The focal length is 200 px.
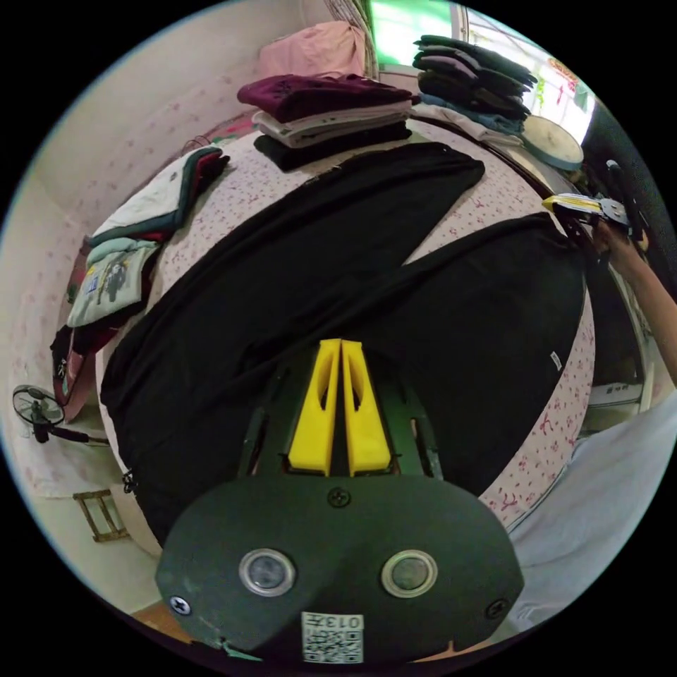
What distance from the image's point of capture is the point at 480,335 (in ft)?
0.665

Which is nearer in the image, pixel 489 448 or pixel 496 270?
pixel 489 448

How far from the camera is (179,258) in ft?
0.986

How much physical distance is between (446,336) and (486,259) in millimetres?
145

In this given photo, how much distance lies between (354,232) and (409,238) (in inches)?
3.07

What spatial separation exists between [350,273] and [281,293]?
0.090 m

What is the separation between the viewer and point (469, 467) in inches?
6.64

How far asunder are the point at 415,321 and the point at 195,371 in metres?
0.289

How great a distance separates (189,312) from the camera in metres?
0.250

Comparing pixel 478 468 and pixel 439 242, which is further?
pixel 439 242

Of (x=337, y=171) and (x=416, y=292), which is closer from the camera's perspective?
(x=416, y=292)

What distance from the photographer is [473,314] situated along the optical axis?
20.9 cm

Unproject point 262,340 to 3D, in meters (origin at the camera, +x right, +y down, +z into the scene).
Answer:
(-0.092, -0.004, 0.225)

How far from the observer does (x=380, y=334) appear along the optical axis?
0.695ft

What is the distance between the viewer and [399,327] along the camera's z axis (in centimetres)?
21.3

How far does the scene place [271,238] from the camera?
0.871 ft

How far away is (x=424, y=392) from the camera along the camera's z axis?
0.642 feet

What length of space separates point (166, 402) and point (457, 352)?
0.400 meters

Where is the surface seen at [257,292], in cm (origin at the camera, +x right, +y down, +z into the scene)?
(-11.0, -6.8, 24.7)

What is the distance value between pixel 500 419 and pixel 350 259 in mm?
273

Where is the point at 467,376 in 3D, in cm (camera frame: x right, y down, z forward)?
(14.3, 3.7, 19.4)

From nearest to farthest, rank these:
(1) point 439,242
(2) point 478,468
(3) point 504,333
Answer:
(2) point 478,468 < (3) point 504,333 < (1) point 439,242

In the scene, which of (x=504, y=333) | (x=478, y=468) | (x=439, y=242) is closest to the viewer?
(x=478, y=468)
